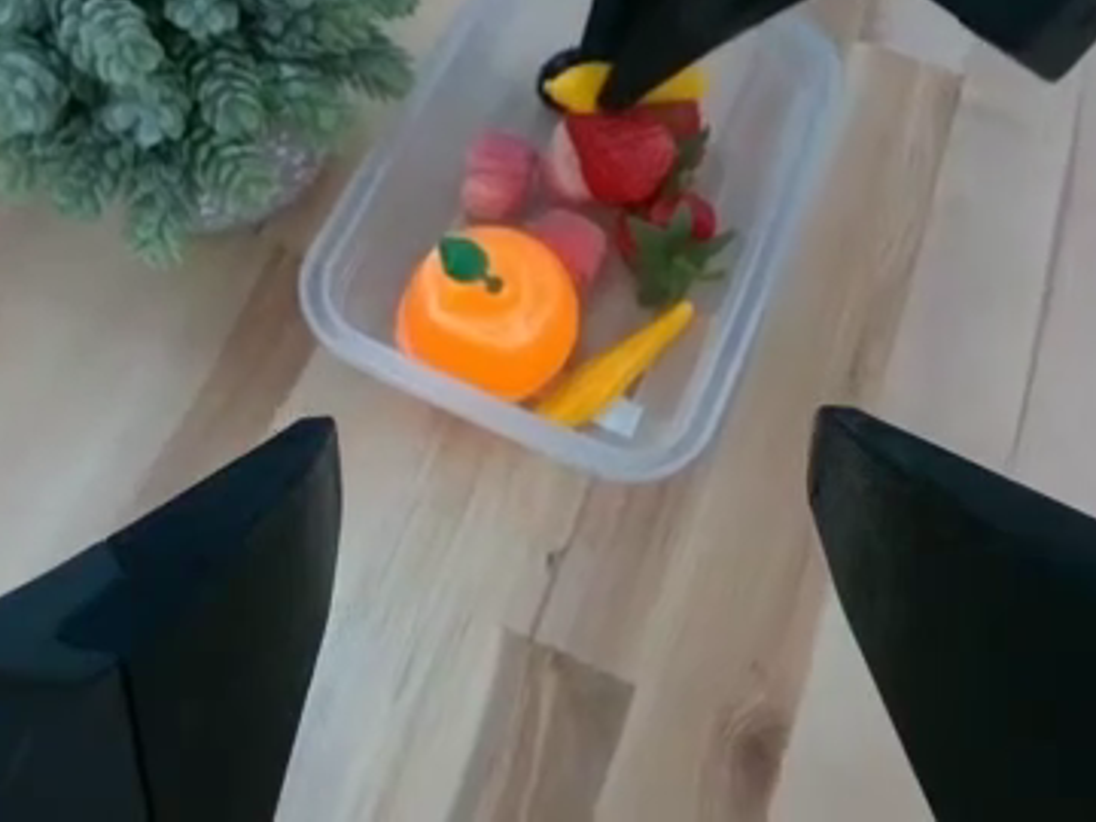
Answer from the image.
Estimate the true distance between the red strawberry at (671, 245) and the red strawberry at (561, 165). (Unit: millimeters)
About 45 millimetres, straight-line.
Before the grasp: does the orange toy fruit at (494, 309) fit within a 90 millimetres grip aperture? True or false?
True.
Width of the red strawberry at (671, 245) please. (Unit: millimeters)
Around 32 millimetres, I'd say.
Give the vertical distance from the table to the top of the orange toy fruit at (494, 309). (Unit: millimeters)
It reaches 50 millimetres.
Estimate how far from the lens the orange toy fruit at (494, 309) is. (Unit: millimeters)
It's about 279 millimetres away.
